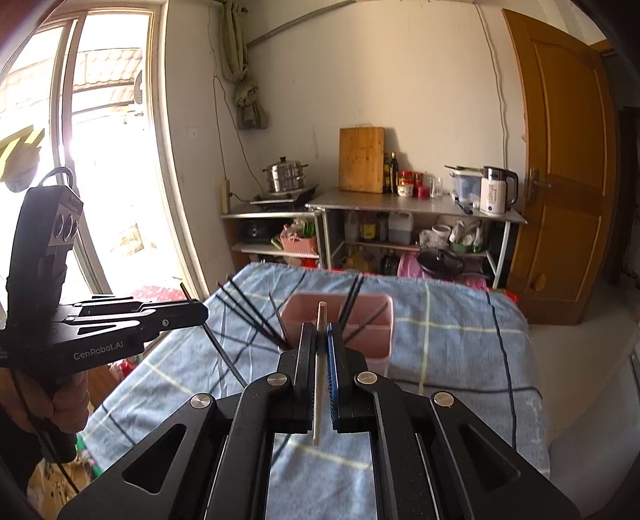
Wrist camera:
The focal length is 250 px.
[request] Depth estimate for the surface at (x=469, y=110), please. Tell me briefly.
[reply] Seen from the camera, the surface at (x=469, y=110) lies at a depth of 1090 millimeters.
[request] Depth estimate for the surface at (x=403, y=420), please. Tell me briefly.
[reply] Seen from the camera, the surface at (x=403, y=420) lies at a depth of 57 millimeters.
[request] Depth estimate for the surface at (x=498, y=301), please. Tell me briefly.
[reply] Seen from the camera, the surface at (x=498, y=301) lies at a depth of 469 millimeters.
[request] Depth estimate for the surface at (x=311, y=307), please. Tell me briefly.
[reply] Seen from the camera, the surface at (x=311, y=307) lies at a depth of 370 millimeters.
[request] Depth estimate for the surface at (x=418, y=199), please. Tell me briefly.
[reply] Seen from the camera, the surface at (x=418, y=199) lies at a depth of 1320 millimeters.
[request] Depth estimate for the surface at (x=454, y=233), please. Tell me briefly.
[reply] Seen from the camera, the surface at (x=454, y=233) lies at a depth of 1374 millimeters.
